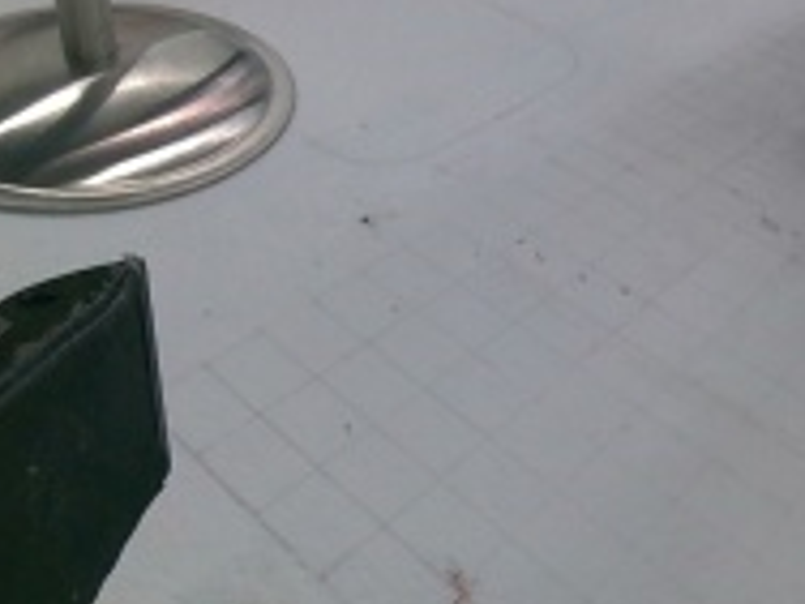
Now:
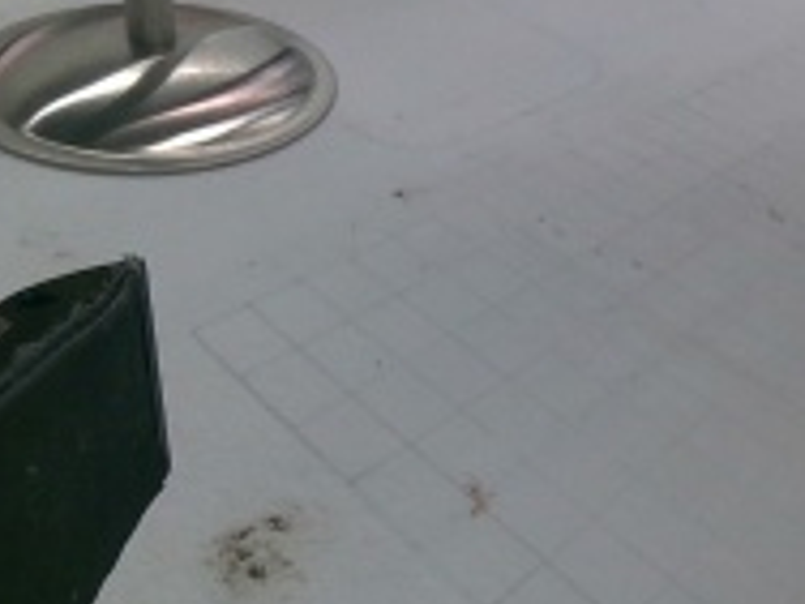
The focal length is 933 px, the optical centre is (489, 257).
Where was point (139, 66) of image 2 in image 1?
[78, 84]
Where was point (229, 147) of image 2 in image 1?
[180, 175]
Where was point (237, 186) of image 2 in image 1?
[189, 220]
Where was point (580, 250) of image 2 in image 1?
[562, 277]
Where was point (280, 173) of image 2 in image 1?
[236, 202]
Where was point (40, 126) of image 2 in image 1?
out of view
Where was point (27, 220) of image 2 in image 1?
out of view
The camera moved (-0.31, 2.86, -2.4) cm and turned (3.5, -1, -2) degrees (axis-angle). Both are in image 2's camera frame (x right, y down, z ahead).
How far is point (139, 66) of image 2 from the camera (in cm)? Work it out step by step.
Match in image 1: (78, 84)
Lens distortion: small
With the camera's turn undone = (78, 84) rotated by (-3.5, 1, 2) degrees = (106, 130)
Disparity in y = 130 − 66 = 64 px
Pixels from centre = 130 − 257 = -127 px
Depth = (focal length × move down − pixels from centre × move ahead) / disparity = (933 × 2.86 − (-127) × (-2.4)) / 64 = (2668.38 − 304.8) / 64 = 2363.58 / 64 = 36.9 cm
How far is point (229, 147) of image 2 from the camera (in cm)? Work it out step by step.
Match in image 1: (180, 175)
Lens distortion: small
With the camera's turn undone = (180, 175) rotated by (-3.5, 1, 2) degrees = (201, 222)
Disparity in y = 222 − 147 = 75 px
Pixels from centre = 222 − 257 = -35 px
Depth = (focal length × move down − pixels from centre × move ahead) / disparity = (933 × 2.86 − (-35) × (-2.4)) / 75 = (2668.38 − 84) / 75 = 2584.38 / 75 = 34.5 cm
